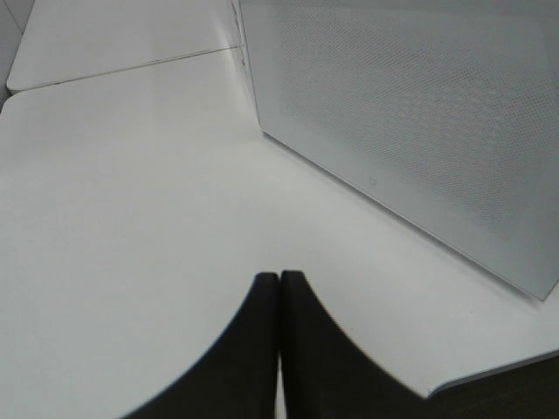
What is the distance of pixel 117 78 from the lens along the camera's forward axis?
70.6 cm

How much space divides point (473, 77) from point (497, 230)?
0.130 meters

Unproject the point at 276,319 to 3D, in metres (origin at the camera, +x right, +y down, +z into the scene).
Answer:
(0.000, 0.028, 0.092)

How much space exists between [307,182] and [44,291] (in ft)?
0.966

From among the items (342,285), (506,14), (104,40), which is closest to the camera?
(506,14)

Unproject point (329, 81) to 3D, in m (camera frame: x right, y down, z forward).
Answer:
(0.048, -0.100, 0.396)

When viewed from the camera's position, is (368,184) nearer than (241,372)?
No

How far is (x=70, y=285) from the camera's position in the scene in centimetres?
43.6

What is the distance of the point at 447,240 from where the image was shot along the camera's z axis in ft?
1.315

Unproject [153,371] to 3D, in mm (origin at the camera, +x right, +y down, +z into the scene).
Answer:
(-105, 153, 367)

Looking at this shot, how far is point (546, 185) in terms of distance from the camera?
11.14 inches

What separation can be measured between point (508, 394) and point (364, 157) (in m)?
0.227

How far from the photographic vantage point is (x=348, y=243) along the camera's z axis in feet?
1.418

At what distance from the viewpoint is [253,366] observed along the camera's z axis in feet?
0.239

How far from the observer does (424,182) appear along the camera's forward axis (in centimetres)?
37.5

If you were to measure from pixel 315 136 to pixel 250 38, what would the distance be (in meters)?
0.123

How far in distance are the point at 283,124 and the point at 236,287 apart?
7.97 inches

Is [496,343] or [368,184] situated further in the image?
[368,184]

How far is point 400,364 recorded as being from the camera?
34.8cm

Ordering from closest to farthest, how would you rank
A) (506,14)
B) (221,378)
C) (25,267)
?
(221,378)
(506,14)
(25,267)

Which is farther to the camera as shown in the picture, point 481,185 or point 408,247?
point 408,247

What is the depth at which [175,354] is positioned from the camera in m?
0.374

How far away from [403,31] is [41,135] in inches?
20.85
